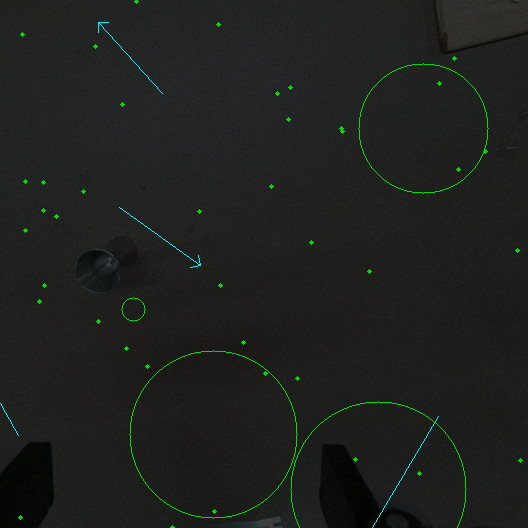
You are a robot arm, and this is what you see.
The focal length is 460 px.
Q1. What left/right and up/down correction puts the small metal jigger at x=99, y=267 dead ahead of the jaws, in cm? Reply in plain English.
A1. Move 12 centimetres to the left and 5 centimetres up to align with the small metal jigger at x=99, y=267.

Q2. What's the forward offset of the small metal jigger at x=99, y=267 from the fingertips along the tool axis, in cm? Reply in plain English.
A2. 33 centimetres or so.

